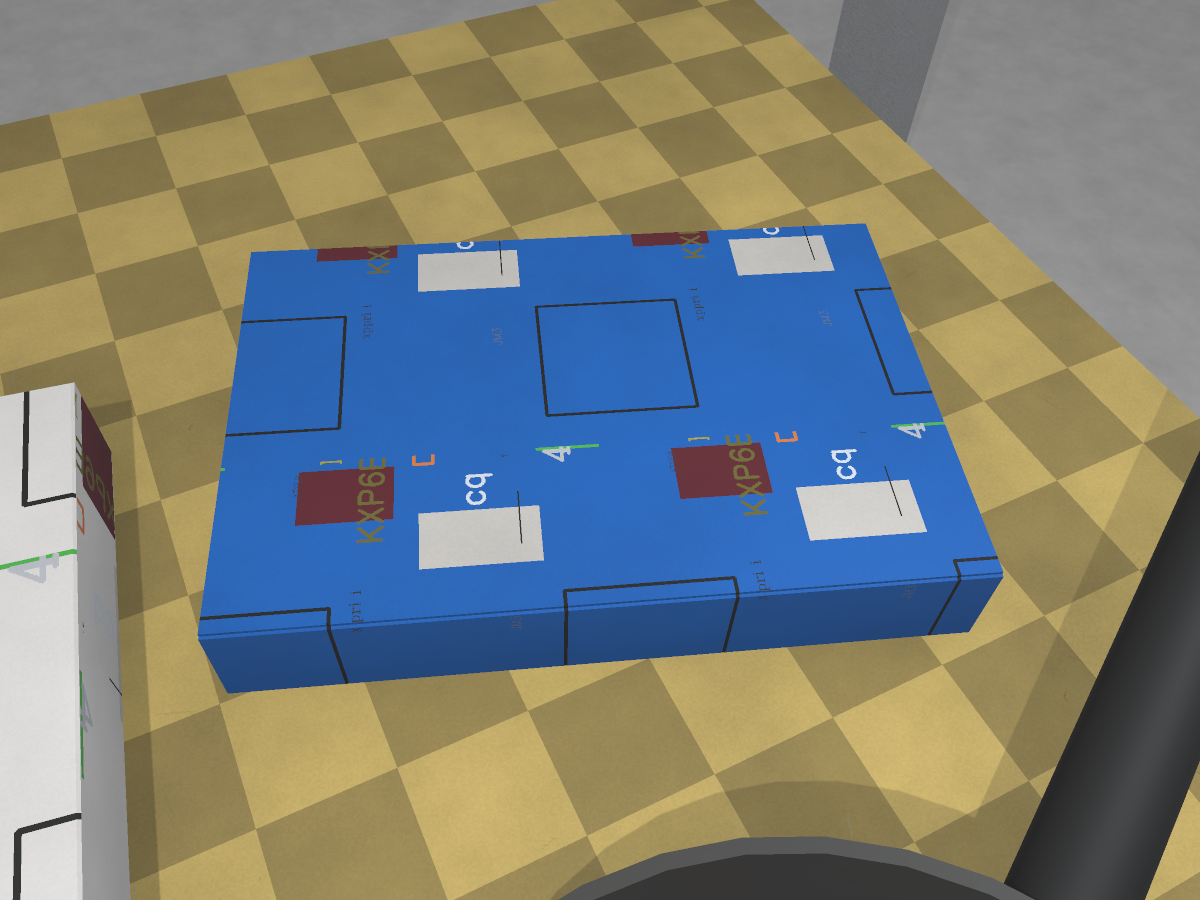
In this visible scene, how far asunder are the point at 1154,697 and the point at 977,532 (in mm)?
109

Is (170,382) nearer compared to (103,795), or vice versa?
(103,795)

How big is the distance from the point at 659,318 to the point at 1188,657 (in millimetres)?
198

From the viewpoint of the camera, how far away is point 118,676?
303 mm

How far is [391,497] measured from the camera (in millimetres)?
308

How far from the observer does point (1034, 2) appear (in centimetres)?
205.2

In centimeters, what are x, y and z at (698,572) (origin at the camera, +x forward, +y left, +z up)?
(29.6, -2.7, -3.4)

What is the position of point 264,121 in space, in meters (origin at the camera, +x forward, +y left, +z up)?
(0.472, 0.149, 0.145)

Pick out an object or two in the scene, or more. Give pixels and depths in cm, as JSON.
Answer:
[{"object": "book", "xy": [579, 459], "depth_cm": 31.9}]

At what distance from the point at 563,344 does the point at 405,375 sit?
52 mm

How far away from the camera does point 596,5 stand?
1.775 ft

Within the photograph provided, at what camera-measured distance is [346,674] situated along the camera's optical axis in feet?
0.99

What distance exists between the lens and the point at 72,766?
9.97 inches

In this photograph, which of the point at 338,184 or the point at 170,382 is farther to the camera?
the point at 338,184

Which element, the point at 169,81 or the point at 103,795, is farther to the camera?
the point at 169,81

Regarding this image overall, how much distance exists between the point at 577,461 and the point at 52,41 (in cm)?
195.3

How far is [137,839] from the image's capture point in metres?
0.28

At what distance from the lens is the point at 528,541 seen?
0.30 metres
